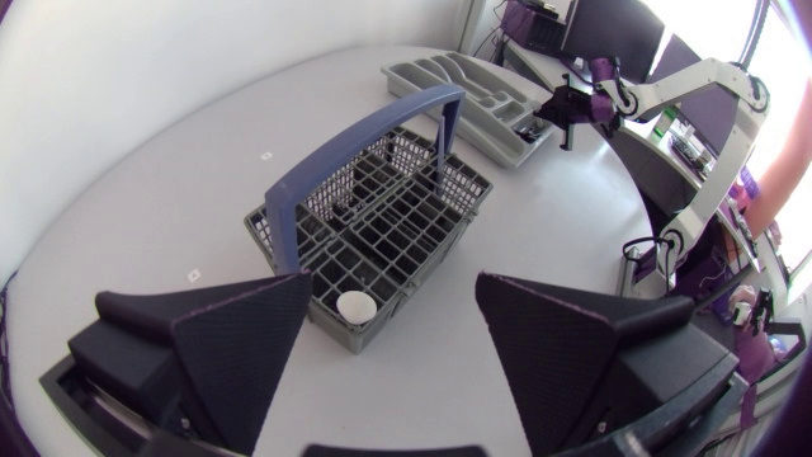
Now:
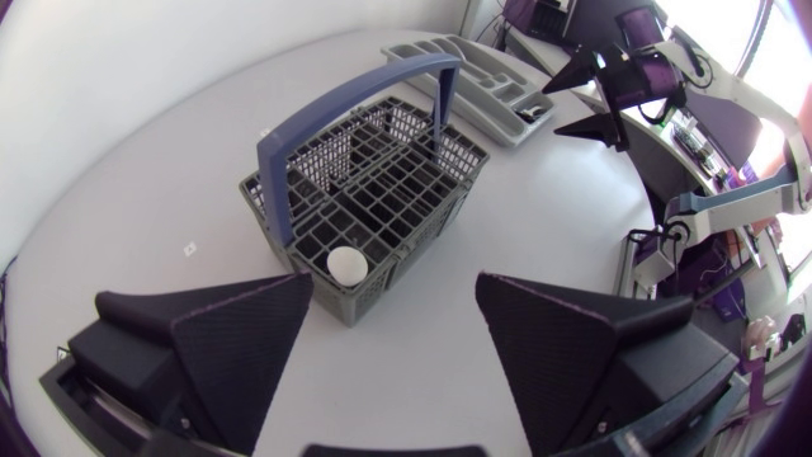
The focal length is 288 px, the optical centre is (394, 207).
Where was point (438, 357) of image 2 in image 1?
[441, 381]
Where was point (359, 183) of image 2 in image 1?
[365, 219]
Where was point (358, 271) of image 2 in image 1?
[367, 311]
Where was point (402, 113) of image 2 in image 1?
[405, 142]
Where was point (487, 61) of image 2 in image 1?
[487, 78]
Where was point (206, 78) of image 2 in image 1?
[205, 96]
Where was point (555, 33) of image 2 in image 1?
[553, 46]
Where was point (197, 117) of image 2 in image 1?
[197, 137]
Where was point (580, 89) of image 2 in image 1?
hidden
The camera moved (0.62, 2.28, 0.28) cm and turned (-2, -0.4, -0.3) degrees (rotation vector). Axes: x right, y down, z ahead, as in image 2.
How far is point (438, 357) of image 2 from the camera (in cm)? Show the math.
Same point in image 1: (441, 381)
Lens distortion: too large to triangulate
Depth by eye ≈ 28.1 cm
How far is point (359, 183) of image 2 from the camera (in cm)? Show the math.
Same point in image 1: (365, 219)
Lens distortion: small
Without the rotation = (365, 219) rotated by (2, 0.4, 0.3) degrees = (367, 209)
Shift in y = 209 − 183 = 26 px
Pixels from centre = 209 − 207 = 2 px
Depth = (focal length × move down − pixels from centre × move ahead) / shift = (288 × 2.28 − 2 × 0.28) / 26 = (656.64 − 0.56) / 26 = 656.08 / 26 = 25.2 cm
